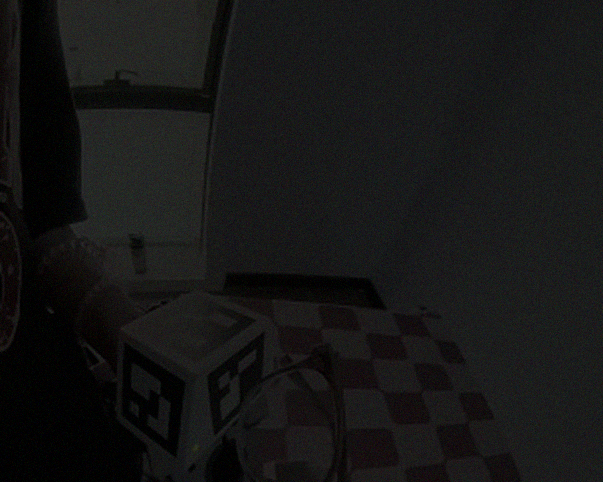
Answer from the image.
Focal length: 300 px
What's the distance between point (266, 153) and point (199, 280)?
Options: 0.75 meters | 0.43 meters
0.75 meters
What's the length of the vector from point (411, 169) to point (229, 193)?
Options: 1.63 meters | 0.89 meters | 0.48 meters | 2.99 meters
0.89 meters
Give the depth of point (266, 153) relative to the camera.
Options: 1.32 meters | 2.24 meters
1.32 meters
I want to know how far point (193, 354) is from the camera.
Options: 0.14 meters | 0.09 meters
0.14 meters
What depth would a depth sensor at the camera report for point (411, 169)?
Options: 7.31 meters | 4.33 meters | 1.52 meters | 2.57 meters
1.52 meters
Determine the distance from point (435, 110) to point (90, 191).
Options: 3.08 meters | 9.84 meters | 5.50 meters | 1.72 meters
1.72 meters
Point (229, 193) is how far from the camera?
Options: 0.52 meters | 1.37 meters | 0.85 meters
1.37 meters
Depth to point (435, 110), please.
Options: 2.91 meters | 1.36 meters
1.36 meters
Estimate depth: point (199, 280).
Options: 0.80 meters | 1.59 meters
1.59 meters
